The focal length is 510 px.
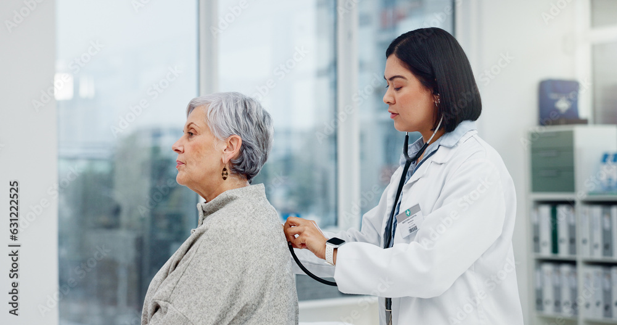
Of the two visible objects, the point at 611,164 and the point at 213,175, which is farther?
the point at 611,164

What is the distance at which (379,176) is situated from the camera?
3.30m

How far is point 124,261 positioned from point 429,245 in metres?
1.81

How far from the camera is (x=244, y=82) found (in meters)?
2.88

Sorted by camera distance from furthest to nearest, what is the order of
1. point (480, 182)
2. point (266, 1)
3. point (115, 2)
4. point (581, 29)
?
point (581, 29) > point (266, 1) > point (115, 2) > point (480, 182)

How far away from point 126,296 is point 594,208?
9.06 feet

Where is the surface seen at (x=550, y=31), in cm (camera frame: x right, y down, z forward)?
(170, -92, 354)

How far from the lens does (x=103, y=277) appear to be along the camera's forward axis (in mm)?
2471

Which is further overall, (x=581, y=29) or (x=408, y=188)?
(x=581, y=29)

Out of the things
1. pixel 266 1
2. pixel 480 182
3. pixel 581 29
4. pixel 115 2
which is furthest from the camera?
pixel 581 29

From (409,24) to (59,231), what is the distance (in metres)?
2.45

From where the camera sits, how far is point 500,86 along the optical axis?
3395mm

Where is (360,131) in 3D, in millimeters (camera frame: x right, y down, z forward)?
(336, -199, 3262)

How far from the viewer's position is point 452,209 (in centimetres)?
122

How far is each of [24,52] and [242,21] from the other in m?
1.32

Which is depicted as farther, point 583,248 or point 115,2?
point 583,248

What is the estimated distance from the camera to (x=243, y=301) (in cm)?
115

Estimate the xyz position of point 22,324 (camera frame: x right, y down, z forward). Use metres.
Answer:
(-1.01, 0.57, 1.79)

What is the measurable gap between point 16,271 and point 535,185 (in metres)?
2.97

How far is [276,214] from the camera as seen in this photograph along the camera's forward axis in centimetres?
136

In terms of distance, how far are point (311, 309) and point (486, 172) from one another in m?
1.83

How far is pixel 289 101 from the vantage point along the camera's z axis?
10.0 ft

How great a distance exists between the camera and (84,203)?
2424 mm
